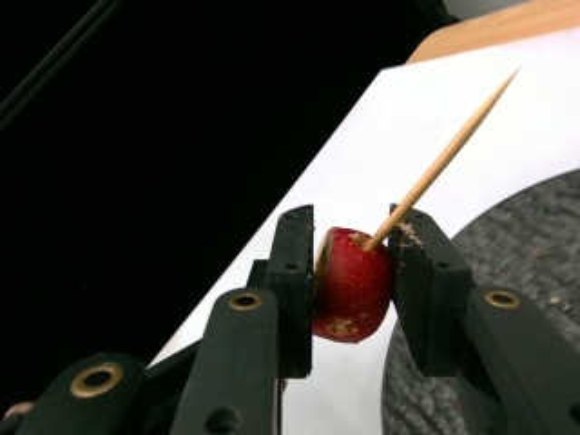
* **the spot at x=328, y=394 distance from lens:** 26 centimeters.
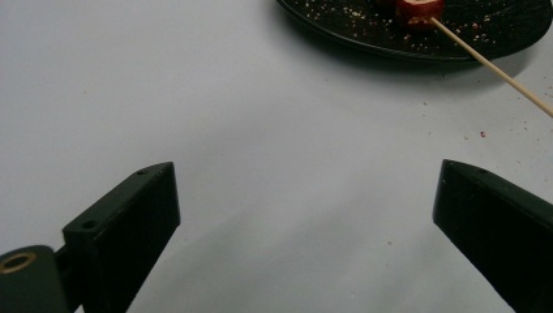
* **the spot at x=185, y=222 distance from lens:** 13 centimeters.
